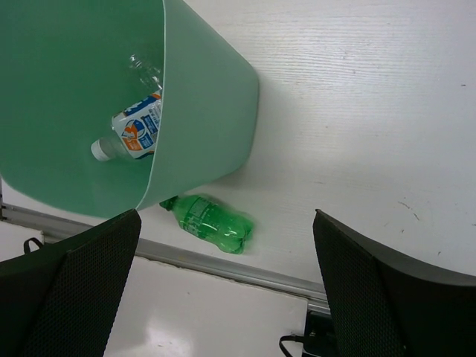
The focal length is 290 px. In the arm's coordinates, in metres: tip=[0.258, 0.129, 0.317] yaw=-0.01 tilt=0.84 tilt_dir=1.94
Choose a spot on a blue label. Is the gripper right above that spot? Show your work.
Blue label: at (137, 132)
Spot straight below the gripper: (313, 171)
Error right in the picture ≈ -0.189 m
Error up in the picture ≈ 0.050 m
Picture right, in the arm's axes = (cos(yaw), sin(yaw)) = (cos(-0.01), sin(-0.01)) = (1.000, -0.010)
Picture up, in the arm's axes = (-sin(yaw), cos(yaw)) = (0.010, 1.000)
Move = error right × picture right + error up × picture up = -0.189 × (1.000, -0.010) + 0.050 × (0.010, 1.000) = (-0.189, 0.052) m
New position = tip + move = (0.258, 0.129) + (-0.189, 0.052) = (0.069, 0.181) m
Length of the move = √((-0.189)² + 0.052²) = 0.196 m
Lined up (within 0.02 m)? 0.196 ≥ 0.02, so no
